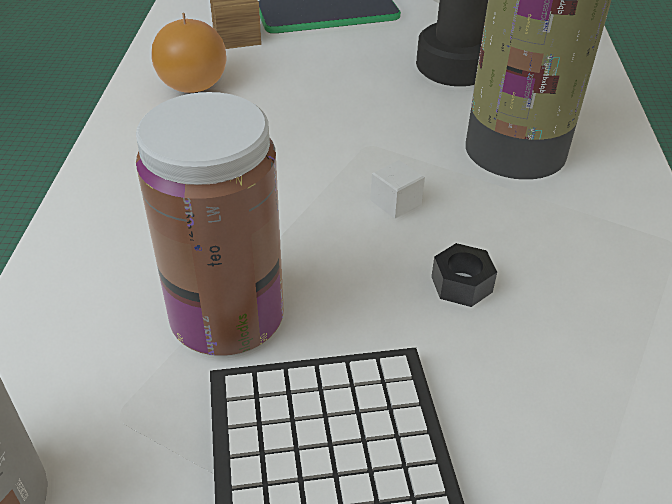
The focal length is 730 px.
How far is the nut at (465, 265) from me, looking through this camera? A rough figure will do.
0.53 meters
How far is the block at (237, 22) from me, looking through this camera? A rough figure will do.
0.76 meters
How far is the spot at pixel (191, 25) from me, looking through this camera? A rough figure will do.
0.67 meters
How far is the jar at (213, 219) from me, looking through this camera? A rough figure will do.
0.39 meters
